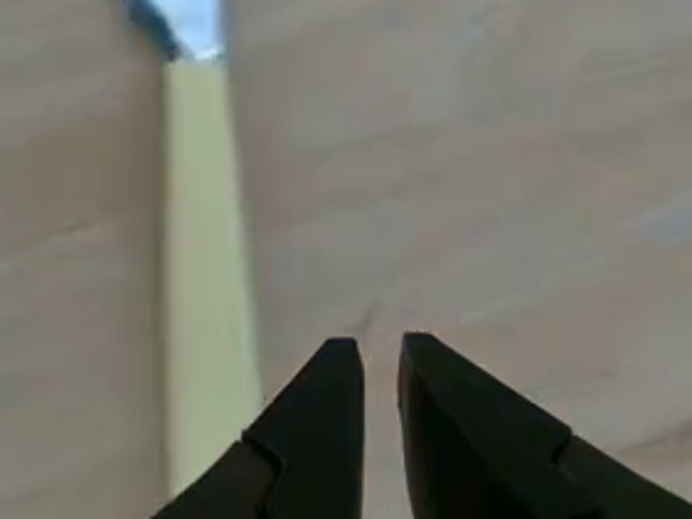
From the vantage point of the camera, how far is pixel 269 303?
15.8 cm

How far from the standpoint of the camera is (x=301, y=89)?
14.9cm

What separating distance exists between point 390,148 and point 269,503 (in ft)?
0.35

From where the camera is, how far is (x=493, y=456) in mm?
72

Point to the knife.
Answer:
(195, 242)

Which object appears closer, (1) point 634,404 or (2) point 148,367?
(2) point 148,367

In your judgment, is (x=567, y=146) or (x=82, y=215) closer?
(x=82, y=215)

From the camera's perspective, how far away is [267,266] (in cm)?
15.6

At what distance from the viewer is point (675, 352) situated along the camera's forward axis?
0.21 m

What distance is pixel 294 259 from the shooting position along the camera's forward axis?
6.22 inches

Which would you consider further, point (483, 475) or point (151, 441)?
point (151, 441)

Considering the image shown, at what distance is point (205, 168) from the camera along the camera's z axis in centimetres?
14.0

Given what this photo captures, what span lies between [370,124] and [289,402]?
8.4 cm

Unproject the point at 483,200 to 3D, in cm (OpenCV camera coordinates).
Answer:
(2.9, -1.3, 17.2)

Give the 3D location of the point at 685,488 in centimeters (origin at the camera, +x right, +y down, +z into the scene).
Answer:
(9.0, 6.1, 22.0)

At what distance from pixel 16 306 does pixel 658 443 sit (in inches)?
6.40

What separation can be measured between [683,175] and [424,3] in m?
0.08

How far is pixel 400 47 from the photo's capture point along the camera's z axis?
0.508 feet
